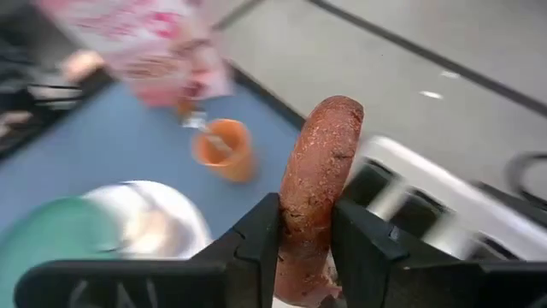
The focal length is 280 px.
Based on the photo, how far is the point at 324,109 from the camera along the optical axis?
0.115 metres

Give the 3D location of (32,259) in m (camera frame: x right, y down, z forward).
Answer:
(-0.426, 0.185, 0.470)

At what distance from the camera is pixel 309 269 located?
0.106 meters

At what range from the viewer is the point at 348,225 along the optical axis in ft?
0.260

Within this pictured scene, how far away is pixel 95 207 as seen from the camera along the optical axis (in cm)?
47.7

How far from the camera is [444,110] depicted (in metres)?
1.431

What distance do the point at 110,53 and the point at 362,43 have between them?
164.0cm

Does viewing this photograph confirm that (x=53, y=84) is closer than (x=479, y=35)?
Yes

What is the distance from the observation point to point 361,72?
163.9 cm

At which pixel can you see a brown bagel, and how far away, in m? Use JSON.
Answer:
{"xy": [318, 172], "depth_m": 0.102}

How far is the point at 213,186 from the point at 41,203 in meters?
0.361

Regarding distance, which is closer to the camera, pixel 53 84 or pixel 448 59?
pixel 53 84

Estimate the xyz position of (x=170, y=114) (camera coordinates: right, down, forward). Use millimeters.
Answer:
(-227, -87, 589)

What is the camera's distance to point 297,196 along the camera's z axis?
0.099 m

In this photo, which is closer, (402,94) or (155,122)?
(155,122)

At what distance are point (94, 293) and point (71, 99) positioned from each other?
772mm

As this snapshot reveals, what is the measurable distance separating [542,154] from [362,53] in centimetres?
104.3

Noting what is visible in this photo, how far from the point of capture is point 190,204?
1.587 ft
